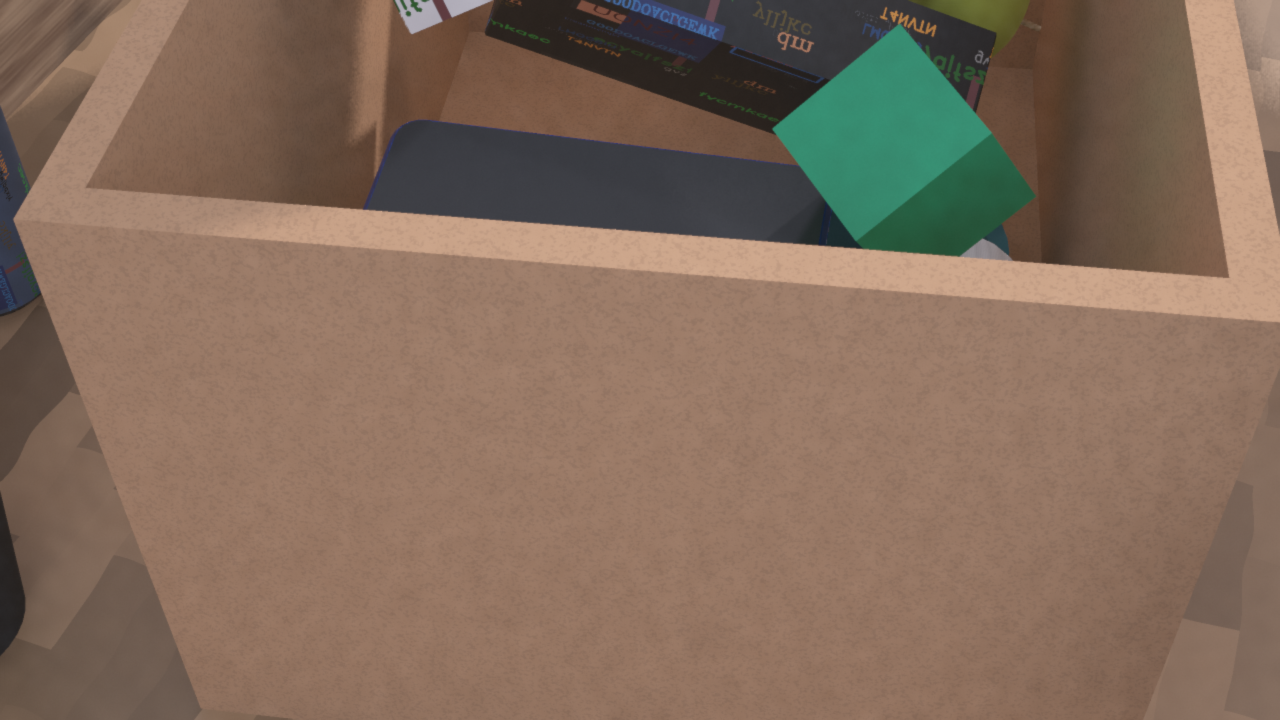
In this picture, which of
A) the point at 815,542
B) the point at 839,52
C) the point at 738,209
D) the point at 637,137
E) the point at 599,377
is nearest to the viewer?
the point at 599,377

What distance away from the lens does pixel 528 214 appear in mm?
514

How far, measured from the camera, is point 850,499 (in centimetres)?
43.5

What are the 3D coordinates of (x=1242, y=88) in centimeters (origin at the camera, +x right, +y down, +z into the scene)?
(15.6, -7.0, 42.9)

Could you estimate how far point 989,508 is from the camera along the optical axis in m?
0.430

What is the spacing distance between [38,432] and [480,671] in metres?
0.234

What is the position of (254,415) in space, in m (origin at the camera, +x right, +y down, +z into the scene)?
(-0.103, 0.015, 0.442)

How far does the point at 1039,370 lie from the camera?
39.1 centimetres

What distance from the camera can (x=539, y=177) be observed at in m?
0.523

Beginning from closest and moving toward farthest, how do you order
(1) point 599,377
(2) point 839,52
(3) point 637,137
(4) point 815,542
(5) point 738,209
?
(1) point 599,377, (4) point 815,542, (5) point 738,209, (2) point 839,52, (3) point 637,137

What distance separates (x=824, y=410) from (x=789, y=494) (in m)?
0.035

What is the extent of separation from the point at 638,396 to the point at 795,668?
123 millimetres

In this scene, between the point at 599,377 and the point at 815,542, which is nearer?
the point at 599,377

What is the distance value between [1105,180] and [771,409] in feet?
0.672

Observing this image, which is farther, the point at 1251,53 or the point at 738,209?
the point at 1251,53

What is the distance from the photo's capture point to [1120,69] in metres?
0.549

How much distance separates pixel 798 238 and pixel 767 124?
16.8cm

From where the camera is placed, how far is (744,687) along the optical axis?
507 mm

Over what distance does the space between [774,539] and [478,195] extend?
149 millimetres

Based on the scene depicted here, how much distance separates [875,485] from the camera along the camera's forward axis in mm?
430

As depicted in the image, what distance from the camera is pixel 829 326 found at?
0.390 m

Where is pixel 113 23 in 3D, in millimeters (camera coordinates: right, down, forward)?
(-264, -169, 834)
